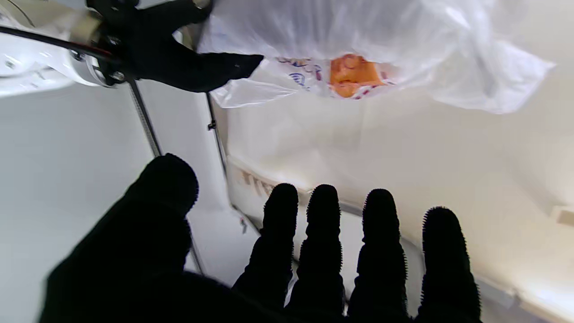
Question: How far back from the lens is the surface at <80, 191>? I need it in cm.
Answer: approx. 100.0 centimetres

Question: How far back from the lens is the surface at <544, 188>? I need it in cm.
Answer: approx. 33.7 centimetres

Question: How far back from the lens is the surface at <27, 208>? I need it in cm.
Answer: approx. 87.4 centimetres

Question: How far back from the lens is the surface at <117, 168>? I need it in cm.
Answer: approx. 109.8 centimetres

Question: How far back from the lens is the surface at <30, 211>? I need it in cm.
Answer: approx. 88.3 centimetres

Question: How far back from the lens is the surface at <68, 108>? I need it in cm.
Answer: approx. 90.7 centimetres

